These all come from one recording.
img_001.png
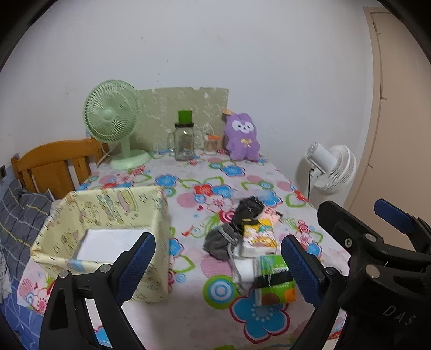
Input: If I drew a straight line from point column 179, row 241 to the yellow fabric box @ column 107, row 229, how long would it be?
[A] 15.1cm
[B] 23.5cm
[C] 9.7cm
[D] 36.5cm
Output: [A]
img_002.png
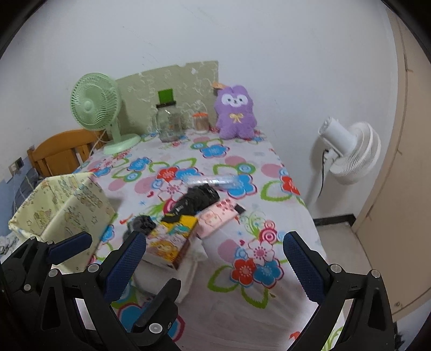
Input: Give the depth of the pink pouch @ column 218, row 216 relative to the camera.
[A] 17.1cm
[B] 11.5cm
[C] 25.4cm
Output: [C]
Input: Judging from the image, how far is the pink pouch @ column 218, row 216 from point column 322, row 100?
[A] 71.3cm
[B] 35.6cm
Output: [A]
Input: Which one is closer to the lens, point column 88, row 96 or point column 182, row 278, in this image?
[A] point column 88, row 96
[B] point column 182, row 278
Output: [B]
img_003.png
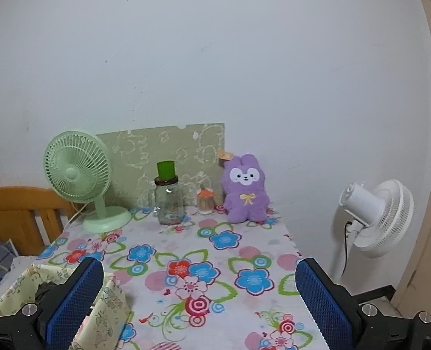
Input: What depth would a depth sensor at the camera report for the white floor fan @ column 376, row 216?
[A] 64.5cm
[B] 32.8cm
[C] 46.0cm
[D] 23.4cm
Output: [A]
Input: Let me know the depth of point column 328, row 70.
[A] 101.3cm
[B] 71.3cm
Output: [B]
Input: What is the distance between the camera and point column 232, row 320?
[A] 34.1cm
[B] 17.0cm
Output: [A]
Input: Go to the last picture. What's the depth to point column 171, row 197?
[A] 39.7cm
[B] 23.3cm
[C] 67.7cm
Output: [C]
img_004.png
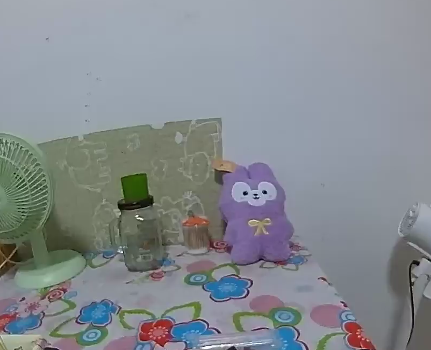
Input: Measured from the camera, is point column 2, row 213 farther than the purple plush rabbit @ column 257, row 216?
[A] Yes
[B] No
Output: [B]
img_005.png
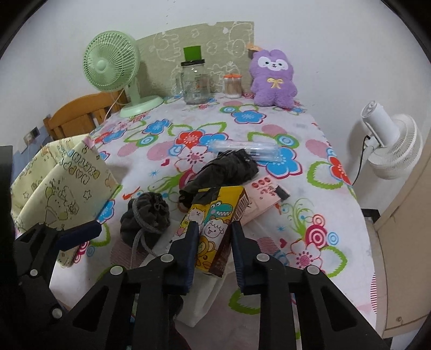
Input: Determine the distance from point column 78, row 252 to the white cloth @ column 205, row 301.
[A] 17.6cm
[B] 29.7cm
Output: [A]
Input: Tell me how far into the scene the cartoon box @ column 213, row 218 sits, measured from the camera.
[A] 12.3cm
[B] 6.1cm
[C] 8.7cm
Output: [A]
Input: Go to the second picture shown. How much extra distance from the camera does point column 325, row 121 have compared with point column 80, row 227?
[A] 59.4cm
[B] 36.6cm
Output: [B]
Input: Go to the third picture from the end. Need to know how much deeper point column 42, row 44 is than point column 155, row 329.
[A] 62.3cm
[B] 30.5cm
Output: [B]
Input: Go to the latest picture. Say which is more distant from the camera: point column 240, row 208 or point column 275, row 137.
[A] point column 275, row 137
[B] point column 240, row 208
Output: [A]
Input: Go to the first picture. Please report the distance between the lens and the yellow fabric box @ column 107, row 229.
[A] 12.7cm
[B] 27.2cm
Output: [B]
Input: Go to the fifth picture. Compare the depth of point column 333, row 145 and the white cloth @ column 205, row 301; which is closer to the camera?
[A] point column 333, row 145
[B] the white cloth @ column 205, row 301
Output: [B]
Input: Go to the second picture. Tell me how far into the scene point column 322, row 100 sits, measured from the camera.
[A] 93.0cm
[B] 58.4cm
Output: [B]
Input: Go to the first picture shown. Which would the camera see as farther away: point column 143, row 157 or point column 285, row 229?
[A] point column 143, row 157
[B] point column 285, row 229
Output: [A]
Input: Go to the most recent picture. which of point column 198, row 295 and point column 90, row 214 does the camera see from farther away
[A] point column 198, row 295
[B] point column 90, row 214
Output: [B]
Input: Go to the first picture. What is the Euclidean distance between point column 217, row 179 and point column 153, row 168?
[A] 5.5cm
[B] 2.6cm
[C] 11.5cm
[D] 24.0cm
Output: [D]
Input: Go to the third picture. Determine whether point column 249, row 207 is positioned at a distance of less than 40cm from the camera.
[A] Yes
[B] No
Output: [B]
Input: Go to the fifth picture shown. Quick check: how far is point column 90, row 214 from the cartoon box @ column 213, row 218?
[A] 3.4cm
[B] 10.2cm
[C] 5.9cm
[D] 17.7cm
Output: [D]
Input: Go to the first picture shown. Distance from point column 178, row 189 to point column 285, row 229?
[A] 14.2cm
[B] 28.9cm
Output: [B]
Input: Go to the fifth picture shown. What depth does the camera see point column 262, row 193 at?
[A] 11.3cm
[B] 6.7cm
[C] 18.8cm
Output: [C]
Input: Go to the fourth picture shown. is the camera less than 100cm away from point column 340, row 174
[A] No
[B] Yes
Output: [B]
